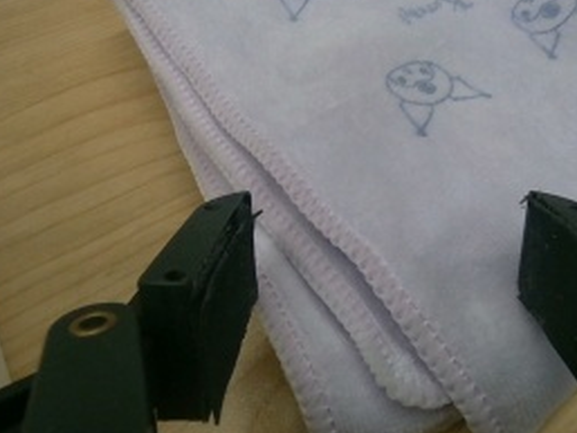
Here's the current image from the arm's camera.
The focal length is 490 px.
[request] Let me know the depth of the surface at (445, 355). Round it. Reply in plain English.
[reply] The distance between the lens and the surface at (445, 355) is 10 cm.
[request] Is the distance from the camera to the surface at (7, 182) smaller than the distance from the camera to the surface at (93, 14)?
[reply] Yep
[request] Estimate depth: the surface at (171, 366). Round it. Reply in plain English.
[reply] From the lens, the surface at (171, 366) is about 7 cm away.
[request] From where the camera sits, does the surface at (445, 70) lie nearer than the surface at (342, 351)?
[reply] Nope
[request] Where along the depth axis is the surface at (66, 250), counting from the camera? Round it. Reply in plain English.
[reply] Seen from the camera, the surface at (66, 250) lies at a depth of 14 cm.
